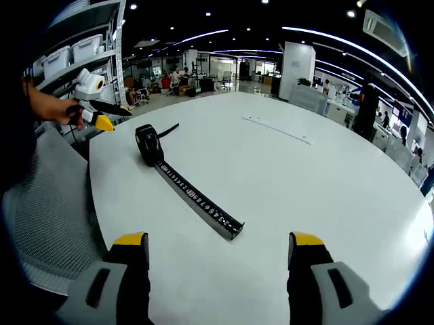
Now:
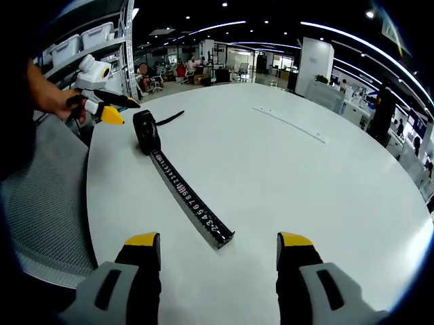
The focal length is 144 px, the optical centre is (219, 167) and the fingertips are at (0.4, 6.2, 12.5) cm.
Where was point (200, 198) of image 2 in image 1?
[209, 200]
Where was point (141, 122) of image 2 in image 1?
[145, 136]
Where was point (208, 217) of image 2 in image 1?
[219, 214]
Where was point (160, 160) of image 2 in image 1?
[166, 170]
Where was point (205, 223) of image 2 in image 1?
[217, 219]
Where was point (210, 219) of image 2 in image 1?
[221, 215]
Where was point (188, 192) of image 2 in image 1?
[198, 196]
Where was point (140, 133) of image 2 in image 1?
[144, 146]
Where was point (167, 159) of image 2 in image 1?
[172, 169]
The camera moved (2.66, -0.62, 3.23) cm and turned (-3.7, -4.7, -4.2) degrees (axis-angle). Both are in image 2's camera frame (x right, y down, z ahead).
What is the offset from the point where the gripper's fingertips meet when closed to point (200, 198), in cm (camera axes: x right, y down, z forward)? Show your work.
Same point in image 1: (209, 200)
Lens distortion: small
With the camera's turn undone = (209, 200) rotated by (3.7, 4.7, 4.2) degrees = (219, 190)
Disparity in x = 219 - 200 = 19 px
Pixels from centre = 219 - 219 = 0 px
Depth = (focal length * move right - pixels from centre * move ahead) / disparity = (144 * 2.66 - 0 * 3.23) / 19 = (383.04 - 0) / 19 = 383.04 / 19 = 20.2 cm
Right of the camera ≈ -2.8 cm
Down from the camera ≈ 4.5 cm
From the fingertips = (right, down, depth) - fingertips = (-2.8, 4.5, 20.2) - (0.4, 6.2, 12.5) = (-3.2, -1.7, 7.7) cm
Is that point where the fingertips would close? no
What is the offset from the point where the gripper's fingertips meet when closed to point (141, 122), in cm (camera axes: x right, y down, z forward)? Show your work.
Same point in image 1: (145, 136)
Lens distortion: too large to triangulate
Depth by eye ≈ 25.2 cm
Right of the camera ≈ -16.0 cm
Down from the camera ≈ -9.3 cm
From the fingertips = (right, down, depth) - fingertips = (-16.0, -9.3, 25.2) - (0.4, 6.2, 12.5) = (-16.4, -15.5, 12.7) cm
Is that point where the fingertips would close? no
